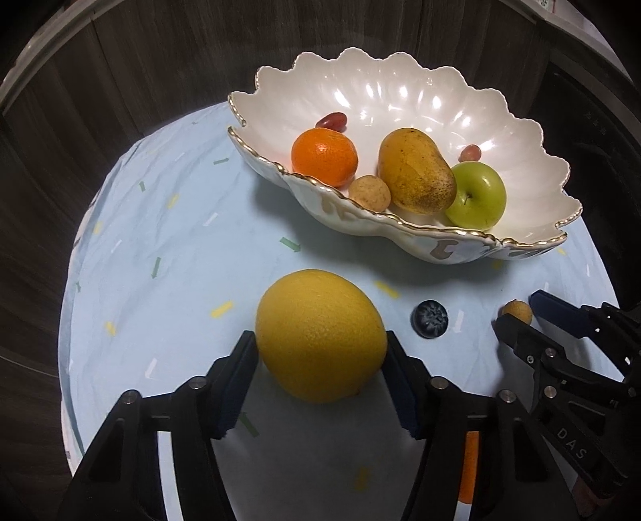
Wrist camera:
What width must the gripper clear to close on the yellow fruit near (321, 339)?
5.0cm
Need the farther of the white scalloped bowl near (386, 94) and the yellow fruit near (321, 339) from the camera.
The white scalloped bowl
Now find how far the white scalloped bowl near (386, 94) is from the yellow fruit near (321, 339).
27.2cm
